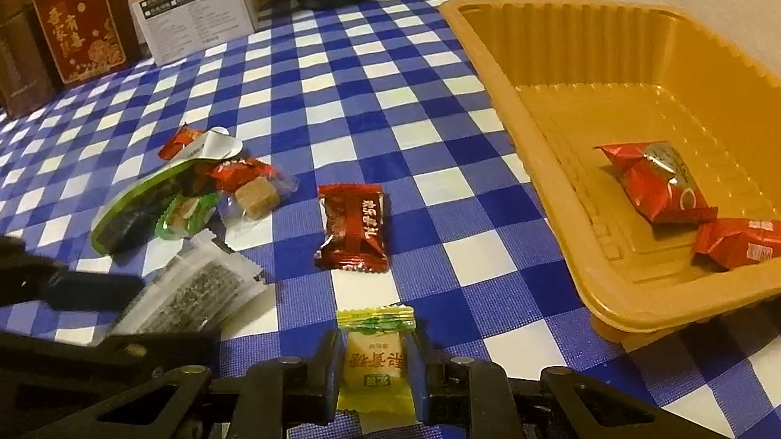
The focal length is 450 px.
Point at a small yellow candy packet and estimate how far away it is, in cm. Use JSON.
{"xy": [374, 385], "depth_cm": 13.6}
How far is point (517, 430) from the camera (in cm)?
6.6
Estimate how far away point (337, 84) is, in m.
0.344
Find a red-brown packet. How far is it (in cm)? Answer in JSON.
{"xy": [354, 208], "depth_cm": 21.5}
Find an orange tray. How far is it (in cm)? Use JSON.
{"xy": [575, 77], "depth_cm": 29.7}
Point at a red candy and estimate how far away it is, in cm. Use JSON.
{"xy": [658, 181], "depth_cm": 18.2}
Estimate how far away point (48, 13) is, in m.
0.397
